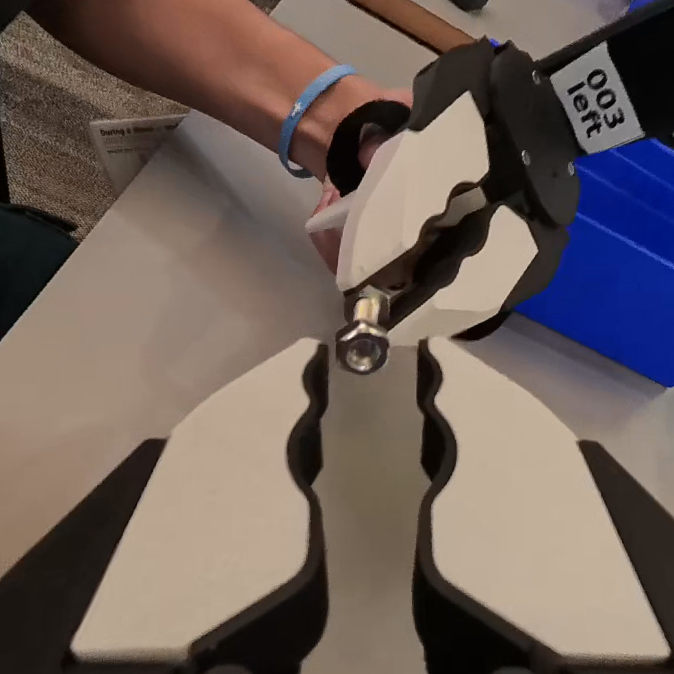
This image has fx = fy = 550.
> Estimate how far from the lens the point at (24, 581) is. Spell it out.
Seven centimetres
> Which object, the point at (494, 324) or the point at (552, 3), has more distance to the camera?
The point at (552, 3)
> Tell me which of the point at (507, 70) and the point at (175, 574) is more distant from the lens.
The point at (507, 70)
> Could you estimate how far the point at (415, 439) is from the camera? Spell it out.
Thirty-three centimetres
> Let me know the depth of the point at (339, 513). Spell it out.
Twenty-eight centimetres
